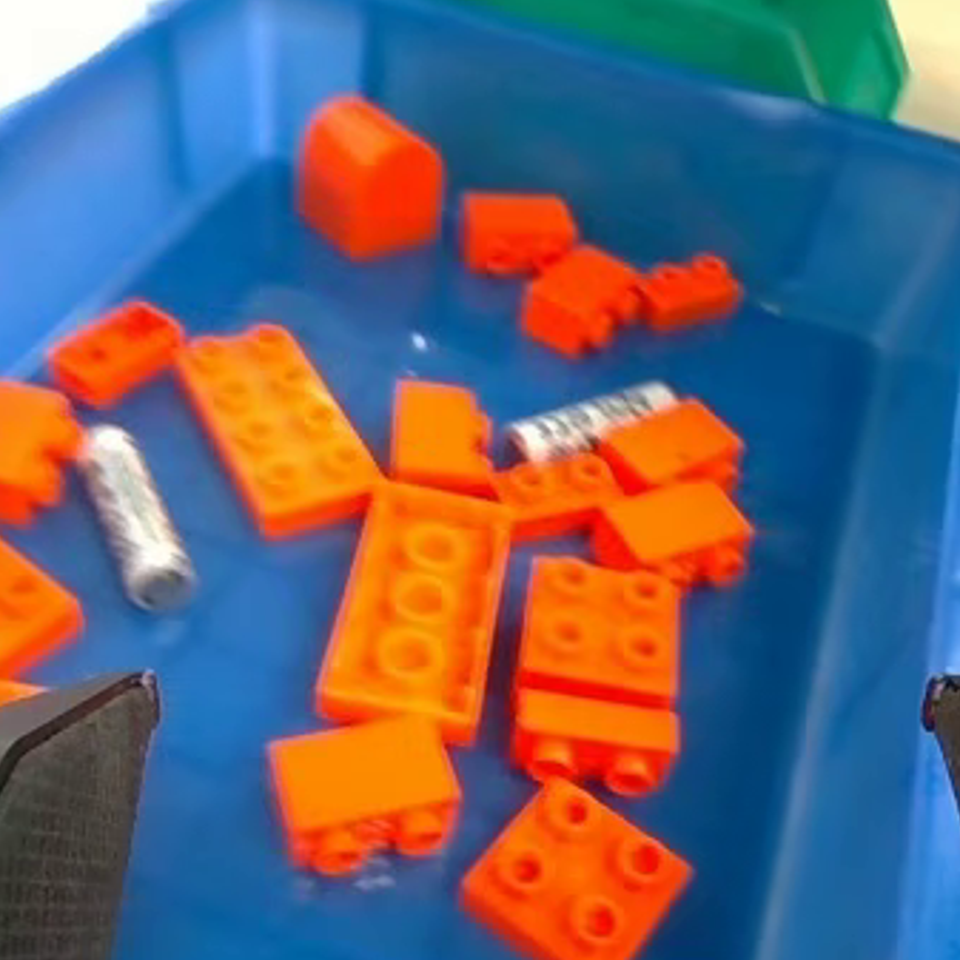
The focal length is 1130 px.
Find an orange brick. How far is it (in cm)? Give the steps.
Pixel: (300, 462)
Endpoints: (223, 456), (331, 398)
Apparent span = sqrt((331 - 223)**2 + (456 - 398)**2) = 123 px
Physical span ~ 2.9 cm
Depth = focal length * physical span / apparent span = 1130 * 2.9 / 123 = 26.6 cm
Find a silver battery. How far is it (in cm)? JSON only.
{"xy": [121, 491], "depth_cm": 23.9}
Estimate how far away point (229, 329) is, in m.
0.296
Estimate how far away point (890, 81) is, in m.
0.385
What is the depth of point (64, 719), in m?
0.082
